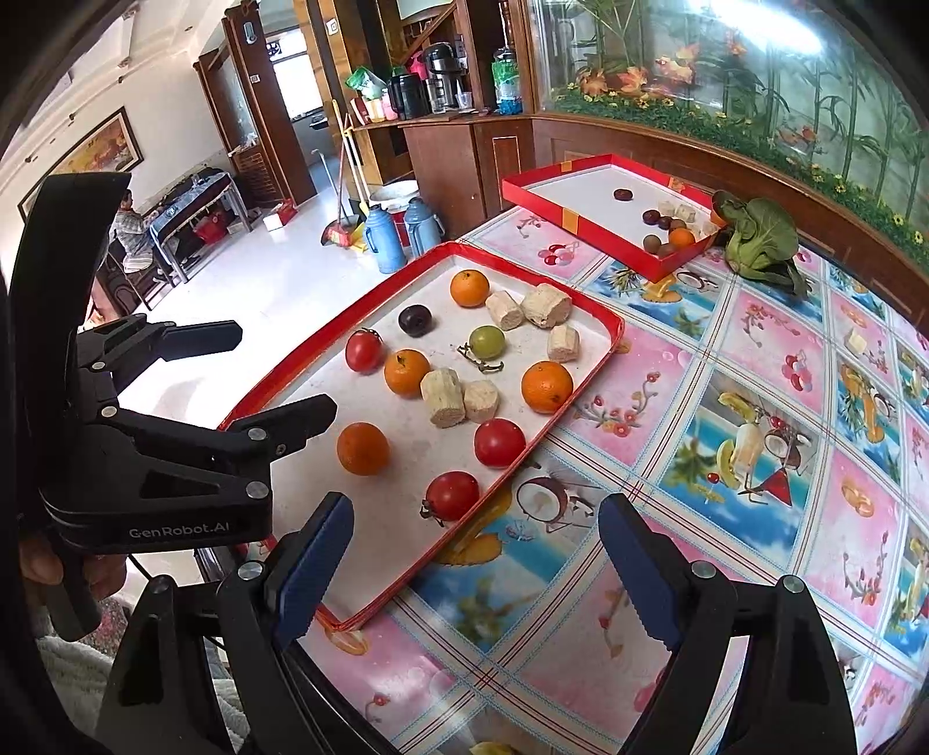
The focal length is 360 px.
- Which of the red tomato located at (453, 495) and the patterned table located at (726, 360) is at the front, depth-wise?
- Going with the red tomato.
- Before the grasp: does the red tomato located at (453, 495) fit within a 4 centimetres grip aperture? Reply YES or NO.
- YES
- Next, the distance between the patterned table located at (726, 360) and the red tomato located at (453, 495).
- 10.3 inches or so.
